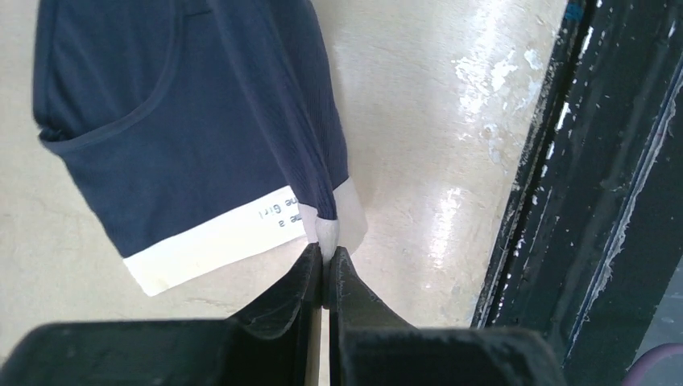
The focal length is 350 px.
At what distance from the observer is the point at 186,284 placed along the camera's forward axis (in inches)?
10.38

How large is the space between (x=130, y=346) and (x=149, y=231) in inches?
9.81

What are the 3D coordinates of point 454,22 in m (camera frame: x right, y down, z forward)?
(0.068, -0.108, 0.216)

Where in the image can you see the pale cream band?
(201,241)

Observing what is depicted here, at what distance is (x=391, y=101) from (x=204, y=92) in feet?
0.40

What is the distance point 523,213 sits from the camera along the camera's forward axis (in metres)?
0.24

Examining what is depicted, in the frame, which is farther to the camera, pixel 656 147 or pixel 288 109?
pixel 656 147

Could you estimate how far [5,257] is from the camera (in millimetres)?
262

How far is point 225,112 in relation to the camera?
0.754ft

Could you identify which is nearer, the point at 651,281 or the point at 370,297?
the point at 370,297

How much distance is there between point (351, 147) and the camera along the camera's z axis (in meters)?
0.24

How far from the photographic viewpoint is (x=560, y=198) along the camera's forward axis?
0.779ft

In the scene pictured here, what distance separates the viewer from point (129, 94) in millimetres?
228

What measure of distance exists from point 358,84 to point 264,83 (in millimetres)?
81

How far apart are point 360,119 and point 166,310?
0.21m

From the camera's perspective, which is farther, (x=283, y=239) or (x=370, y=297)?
(x=283, y=239)

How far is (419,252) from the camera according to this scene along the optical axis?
25.3cm

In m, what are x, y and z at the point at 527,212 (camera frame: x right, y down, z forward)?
(0.127, 0.013, 0.242)
